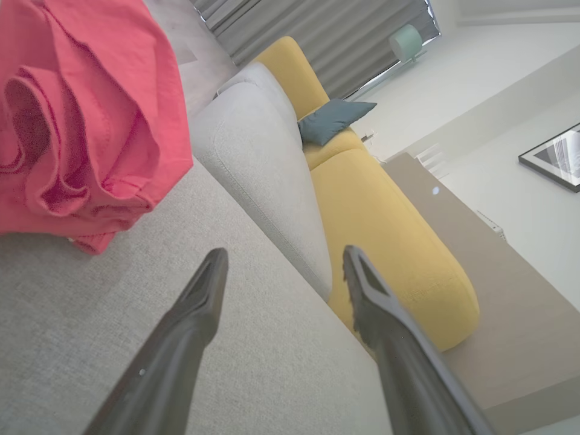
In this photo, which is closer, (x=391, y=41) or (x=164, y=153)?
(x=164, y=153)

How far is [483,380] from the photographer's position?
787mm

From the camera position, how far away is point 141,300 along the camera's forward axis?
0.214 m

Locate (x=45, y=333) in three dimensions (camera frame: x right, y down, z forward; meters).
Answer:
(-0.136, 0.064, 0.153)

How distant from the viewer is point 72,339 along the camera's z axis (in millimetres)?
162

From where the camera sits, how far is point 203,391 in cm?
21.9

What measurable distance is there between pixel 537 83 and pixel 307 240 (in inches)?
79.19

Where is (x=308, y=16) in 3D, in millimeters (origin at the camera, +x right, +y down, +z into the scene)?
(200, -2193, 3262)

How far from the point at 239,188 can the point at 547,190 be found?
161.4 cm

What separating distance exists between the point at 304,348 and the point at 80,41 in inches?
14.79

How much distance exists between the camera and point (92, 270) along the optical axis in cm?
19.4

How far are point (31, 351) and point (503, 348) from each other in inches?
41.47

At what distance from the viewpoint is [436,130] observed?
1936 millimetres

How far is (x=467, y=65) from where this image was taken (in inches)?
94.26

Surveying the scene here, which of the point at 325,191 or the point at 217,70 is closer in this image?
the point at 325,191

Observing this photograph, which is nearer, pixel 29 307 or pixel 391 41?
pixel 29 307

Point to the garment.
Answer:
(47, 121)

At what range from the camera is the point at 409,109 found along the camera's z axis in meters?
2.424
